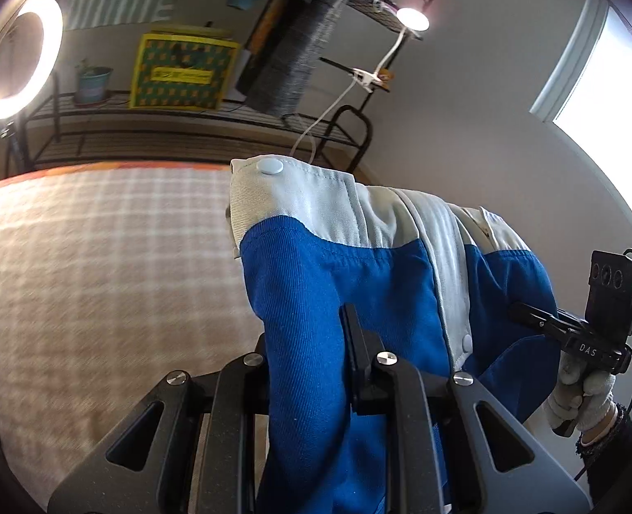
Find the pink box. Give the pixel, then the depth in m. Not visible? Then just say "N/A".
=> N/A
At which pixel can you see the blue-and-white jacket, and how far away, in m? Not visible? Then just say "N/A".
=> x=338, y=275, 0.129 metres
